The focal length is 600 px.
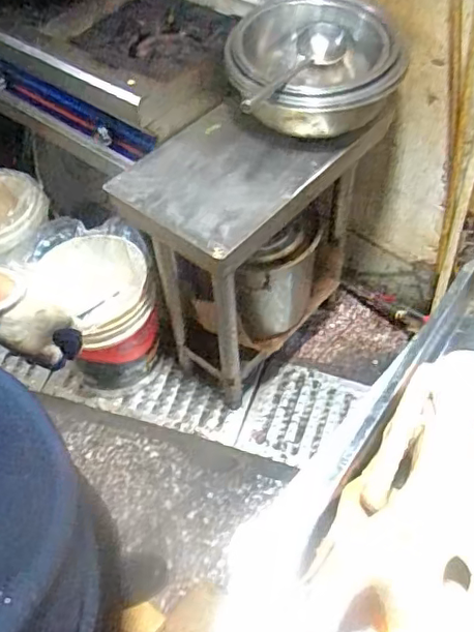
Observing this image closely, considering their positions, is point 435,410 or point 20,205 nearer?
point 435,410

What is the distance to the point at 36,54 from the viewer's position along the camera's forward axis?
1.231m

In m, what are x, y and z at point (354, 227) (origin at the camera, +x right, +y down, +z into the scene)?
(0.334, -0.253, 1.694)

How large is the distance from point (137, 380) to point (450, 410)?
1.138 metres

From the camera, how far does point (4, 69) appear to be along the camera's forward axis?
136.1cm

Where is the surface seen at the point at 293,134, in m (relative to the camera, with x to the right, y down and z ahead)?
(0.115, -0.367, 1.208)

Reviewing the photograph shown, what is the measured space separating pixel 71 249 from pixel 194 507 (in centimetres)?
71.0

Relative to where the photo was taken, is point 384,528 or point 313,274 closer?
point 384,528

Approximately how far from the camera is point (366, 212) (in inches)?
64.26

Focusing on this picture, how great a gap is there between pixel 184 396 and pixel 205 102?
30.27 inches

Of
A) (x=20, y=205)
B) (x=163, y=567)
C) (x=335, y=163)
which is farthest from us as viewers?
(x=20, y=205)

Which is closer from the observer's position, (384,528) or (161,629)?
(384,528)

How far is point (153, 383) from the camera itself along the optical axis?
1646 mm

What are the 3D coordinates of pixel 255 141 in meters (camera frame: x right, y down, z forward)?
(0.037, -0.359, 1.224)

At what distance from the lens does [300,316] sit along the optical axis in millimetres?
1573

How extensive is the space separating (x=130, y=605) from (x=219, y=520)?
0.262 meters

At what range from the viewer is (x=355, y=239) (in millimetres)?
1711

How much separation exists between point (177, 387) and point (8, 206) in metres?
0.664

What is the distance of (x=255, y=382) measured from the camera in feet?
5.329

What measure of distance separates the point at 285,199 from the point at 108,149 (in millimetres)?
453

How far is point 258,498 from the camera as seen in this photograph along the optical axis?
1.436 metres

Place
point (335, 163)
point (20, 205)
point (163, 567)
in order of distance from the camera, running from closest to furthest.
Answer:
point (335, 163) < point (163, 567) < point (20, 205)

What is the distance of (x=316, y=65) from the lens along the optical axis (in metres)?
1.260
